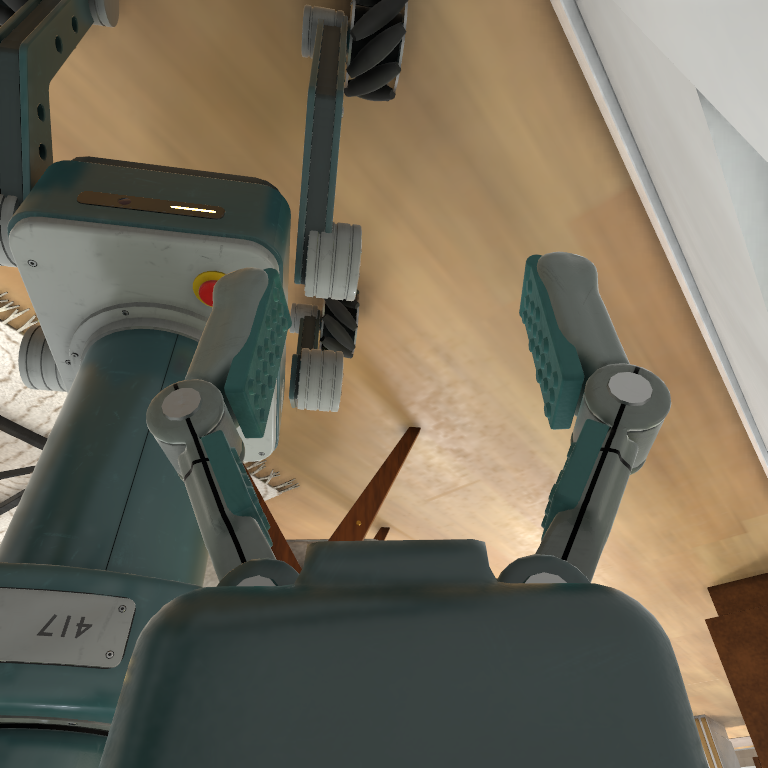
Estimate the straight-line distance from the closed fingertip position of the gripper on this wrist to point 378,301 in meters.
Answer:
1.09

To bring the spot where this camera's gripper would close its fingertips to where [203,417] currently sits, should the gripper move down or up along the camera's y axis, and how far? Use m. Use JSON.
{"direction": "down", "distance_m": 0.021}

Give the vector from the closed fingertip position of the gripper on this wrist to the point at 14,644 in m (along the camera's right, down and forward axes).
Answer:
(-0.219, 0.167, 0.213)

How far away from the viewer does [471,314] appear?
4.031 ft

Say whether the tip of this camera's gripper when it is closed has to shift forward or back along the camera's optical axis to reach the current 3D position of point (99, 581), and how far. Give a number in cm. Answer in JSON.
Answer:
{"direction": "forward", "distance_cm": 24.9}

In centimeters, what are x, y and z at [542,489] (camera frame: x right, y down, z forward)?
(49.6, 33.0, 178.5)

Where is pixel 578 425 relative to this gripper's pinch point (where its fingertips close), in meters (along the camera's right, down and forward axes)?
(0.029, 0.022, -0.022)

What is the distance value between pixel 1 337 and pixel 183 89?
72.3 centimetres

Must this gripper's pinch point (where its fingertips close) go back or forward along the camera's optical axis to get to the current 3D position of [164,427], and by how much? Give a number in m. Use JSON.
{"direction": "back", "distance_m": 0.027}

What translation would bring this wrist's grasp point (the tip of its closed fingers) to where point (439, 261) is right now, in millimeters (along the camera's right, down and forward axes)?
(105, -225, 1003)

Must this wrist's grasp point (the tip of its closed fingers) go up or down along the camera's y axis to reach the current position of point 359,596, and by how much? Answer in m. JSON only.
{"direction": "down", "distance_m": 0.038}

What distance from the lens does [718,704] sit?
13.423ft

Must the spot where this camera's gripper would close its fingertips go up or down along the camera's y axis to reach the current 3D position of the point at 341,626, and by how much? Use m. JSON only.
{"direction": "down", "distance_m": 0.040}

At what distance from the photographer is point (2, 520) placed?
182.5 cm

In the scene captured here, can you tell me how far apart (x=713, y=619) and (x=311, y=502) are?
1780 mm

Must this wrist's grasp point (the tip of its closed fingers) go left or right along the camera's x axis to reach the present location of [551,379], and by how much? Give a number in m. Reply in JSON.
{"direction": "right", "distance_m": 0.025}

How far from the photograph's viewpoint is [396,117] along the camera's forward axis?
0.91m

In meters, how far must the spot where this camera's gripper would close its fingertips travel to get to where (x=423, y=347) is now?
1.19

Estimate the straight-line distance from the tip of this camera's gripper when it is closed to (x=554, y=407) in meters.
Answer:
0.04

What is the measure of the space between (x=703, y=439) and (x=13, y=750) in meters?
1.69
